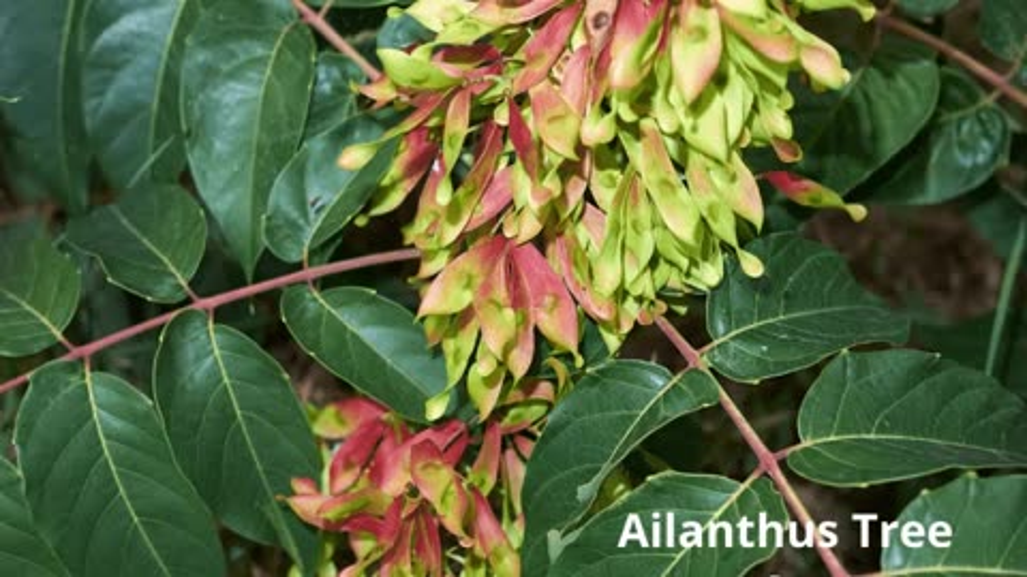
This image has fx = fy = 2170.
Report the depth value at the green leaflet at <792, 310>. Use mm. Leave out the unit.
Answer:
853
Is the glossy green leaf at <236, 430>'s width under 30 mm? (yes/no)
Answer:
no
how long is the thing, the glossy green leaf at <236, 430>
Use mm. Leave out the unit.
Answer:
112
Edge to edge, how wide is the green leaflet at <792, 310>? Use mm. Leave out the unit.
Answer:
53
